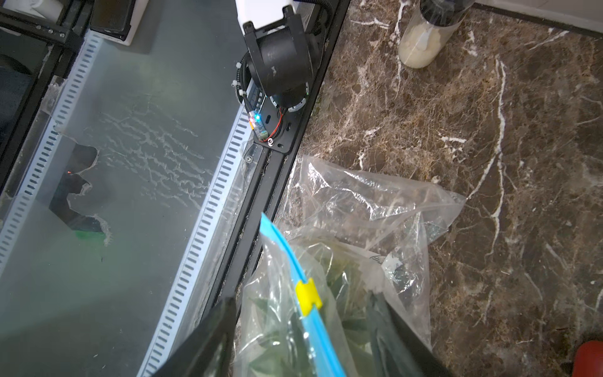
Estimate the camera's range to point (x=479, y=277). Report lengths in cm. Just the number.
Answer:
32.9
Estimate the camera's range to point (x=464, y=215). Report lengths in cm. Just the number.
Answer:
34.0
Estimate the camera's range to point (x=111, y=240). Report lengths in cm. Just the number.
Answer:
39.1
